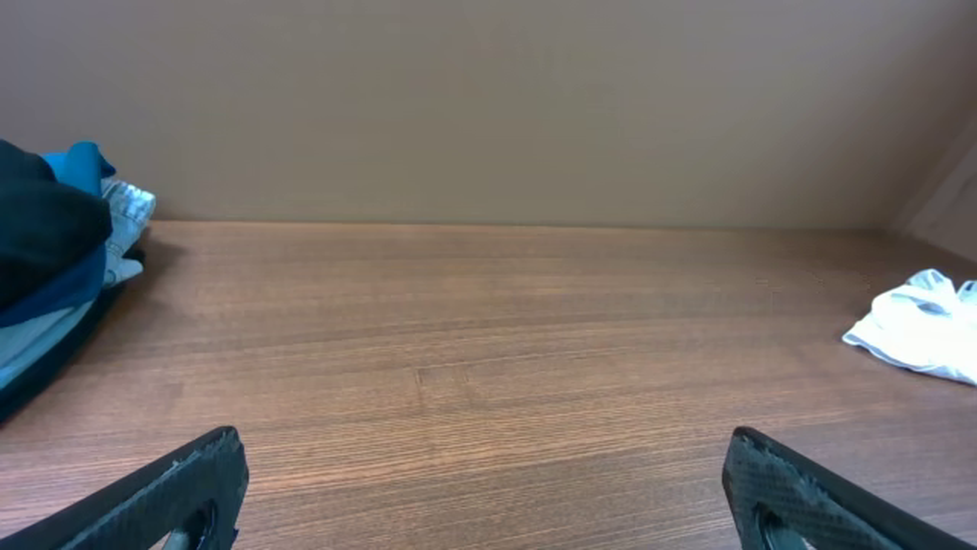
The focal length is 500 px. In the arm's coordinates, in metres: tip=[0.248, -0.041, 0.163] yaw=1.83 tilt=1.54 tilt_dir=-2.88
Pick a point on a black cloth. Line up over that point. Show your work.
Black cloth: at (55, 220)
Going straight down, the gripper lands: below the image
Gap right in the image ≈ -0.280 m
Gap up in the image ≈ 0.233 m
Image right, in the arm's axes = (cos(yaw), sin(yaw)) = (cos(1.83), sin(1.83)) = (-0.256, 0.967)
Image up, in the arm's axes = (-sin(yaw), cos(yaw)) = (-0.967, -0.256)
Move = gap right · image right + gap up · image up = -0.280 · (-0.256, 0.967) + 0.233 · (-0.967, -0.256) = (-0.154, -0.330) m
Goal = tip + move = (0.248, -0.041) + (-0.154, -0.330) = (0.094, -0.371) m
Distance to move = √((-0.154)² + (-0.330)²) = 0.364 m
Lined up before the move (within 0.02 m)? 0.364 ≥ 0.02, so no
